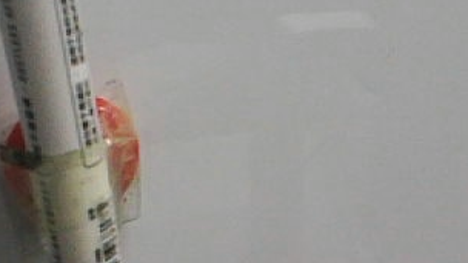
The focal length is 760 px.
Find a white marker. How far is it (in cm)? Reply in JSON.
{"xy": [48, 103], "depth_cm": 14.6}
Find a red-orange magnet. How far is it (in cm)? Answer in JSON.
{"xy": [127, 156], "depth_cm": 17.3}
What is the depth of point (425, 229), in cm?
23.8
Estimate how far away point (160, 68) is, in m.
0.186
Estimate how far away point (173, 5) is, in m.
0.183
